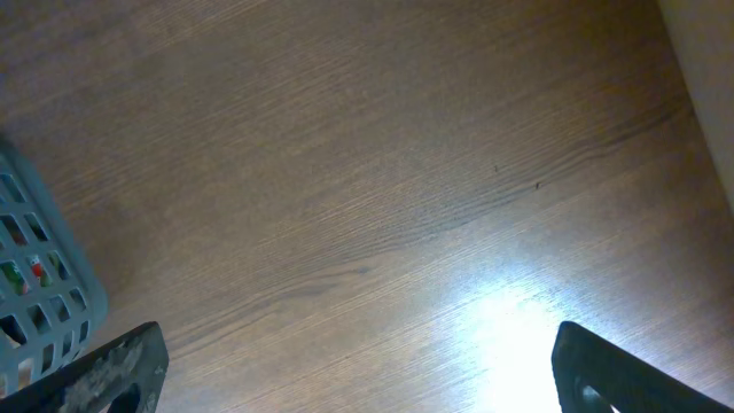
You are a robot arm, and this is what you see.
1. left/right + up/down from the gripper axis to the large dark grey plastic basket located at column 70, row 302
24.2 cm left and 12.7 cm down.
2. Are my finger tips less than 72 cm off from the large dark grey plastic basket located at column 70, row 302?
Yes.
